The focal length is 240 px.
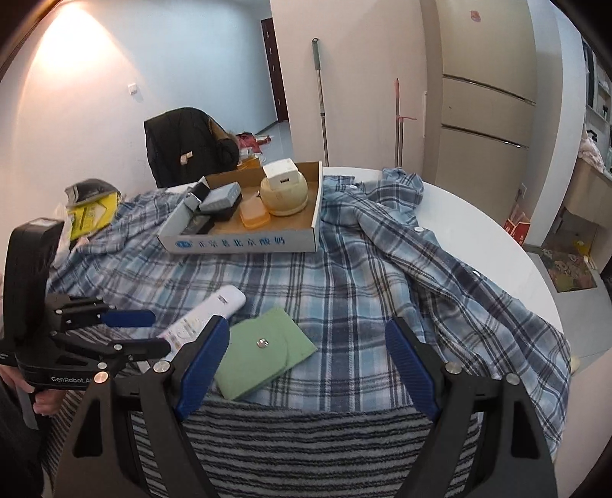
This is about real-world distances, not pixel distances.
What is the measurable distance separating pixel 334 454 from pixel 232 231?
32.2 centimetres

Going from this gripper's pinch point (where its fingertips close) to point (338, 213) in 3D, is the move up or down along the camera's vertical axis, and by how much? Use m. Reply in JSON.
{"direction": "up", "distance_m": 0.097}

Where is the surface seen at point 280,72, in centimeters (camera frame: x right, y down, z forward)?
(-44.7, -328.4, 325.8)

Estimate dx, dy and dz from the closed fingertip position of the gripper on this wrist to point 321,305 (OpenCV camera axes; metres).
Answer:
(0.016, 0.015, 0.113)

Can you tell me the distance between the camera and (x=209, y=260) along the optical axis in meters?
0.312

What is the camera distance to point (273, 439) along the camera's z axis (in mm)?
129

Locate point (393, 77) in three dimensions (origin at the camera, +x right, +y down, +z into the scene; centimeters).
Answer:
(55.2, -111.2, 107.3)

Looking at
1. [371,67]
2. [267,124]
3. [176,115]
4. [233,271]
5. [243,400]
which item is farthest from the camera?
[267,124]

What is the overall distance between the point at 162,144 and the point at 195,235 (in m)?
1.406

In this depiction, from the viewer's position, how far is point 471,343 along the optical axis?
0.559 feet

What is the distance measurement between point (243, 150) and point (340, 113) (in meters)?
1.196

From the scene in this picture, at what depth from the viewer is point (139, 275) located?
310 millimetres

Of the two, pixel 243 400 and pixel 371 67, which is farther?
pixel 371 67

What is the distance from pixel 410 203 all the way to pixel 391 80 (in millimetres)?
1322

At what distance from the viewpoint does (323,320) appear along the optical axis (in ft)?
0.752

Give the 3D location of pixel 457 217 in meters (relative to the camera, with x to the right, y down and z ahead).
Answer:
(0.251, -0.063, 0.325)

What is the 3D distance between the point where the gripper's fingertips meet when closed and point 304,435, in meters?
0.091

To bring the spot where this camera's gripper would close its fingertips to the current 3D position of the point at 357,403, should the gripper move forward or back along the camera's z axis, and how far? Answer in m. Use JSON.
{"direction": "forward", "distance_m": 0.036}

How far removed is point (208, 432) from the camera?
13.3 centimetres

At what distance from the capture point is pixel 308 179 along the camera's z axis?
1.357ft

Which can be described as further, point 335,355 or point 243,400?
point 335,355

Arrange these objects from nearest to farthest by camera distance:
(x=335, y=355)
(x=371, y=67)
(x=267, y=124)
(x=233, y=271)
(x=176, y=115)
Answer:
(x=335, y=355), (x=233, y=271), (x=371, y=67), (x=176, y=115), (x=267, y=124)

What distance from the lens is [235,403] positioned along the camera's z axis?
6.11 inches

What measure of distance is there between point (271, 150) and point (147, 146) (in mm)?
1826

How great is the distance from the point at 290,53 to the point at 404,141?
0.983m

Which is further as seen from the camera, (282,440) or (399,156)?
(399,156)

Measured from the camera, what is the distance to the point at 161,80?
4.815ft
